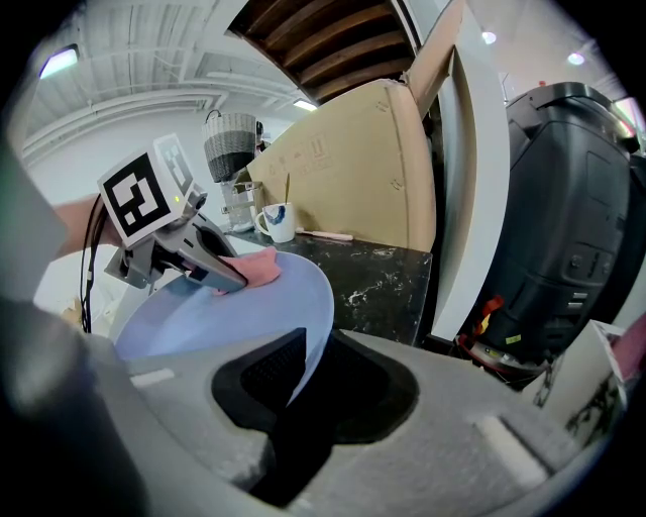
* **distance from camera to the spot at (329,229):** 38.1 centimeters.
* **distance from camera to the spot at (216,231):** 19.2 centimeters.
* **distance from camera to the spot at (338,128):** 22.2 centimeters.
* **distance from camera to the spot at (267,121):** 224.4 centimeters.
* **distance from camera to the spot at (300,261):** 18.3 centimeters.
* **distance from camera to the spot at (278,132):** 244.9 centimeters.
